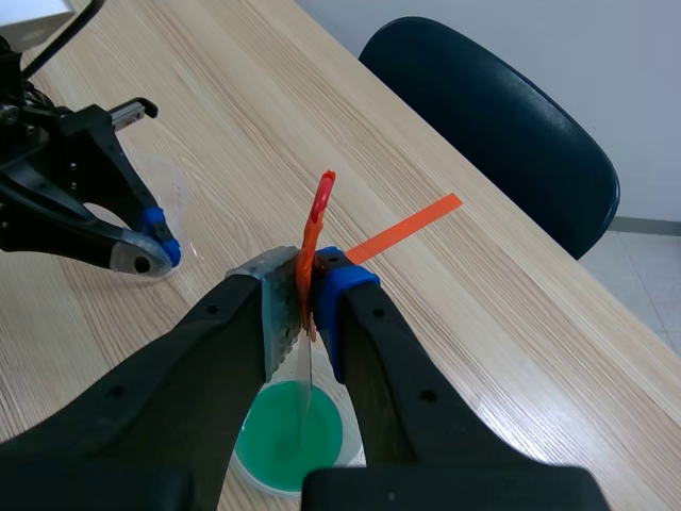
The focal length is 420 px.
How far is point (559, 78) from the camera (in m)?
1.02
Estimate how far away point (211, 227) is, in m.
0.43
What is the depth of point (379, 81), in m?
0.62
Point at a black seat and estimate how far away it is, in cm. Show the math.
Position in the image: (493, 114)
Opposite edges: (393, 22), (610, 222)
Apparent size = √((610 − 393)² + (222 − 22)²) = 295 px
True size ≈ 40.9 cm
Distance from the camera = focal length × true size ÷ apparent size = 420 × 40.9 ÷ 295 = 58.2 cm
